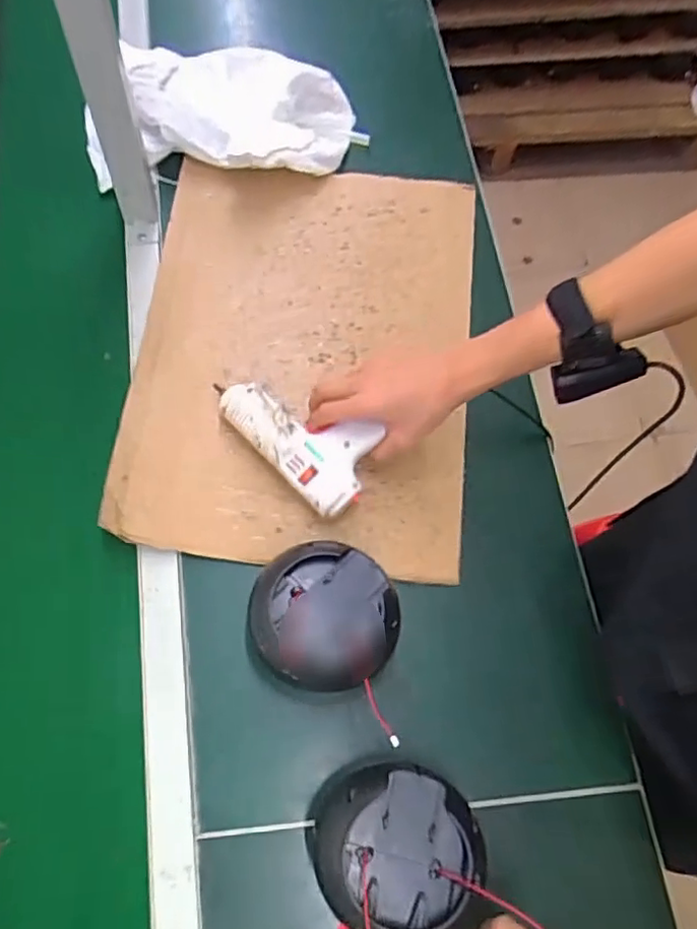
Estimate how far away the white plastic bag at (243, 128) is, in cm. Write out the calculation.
Edge pixels: (83, 123), (349, 101)
Physical size ≈ 32.4 cm
Size in the image = √((349 - 83)² + (123 - 101)²) = 267 px
Focal length ≈ 620 px
Distance = focal length × physical size / size in the image = 620 × 32.4 / 267 = 75.2 cm
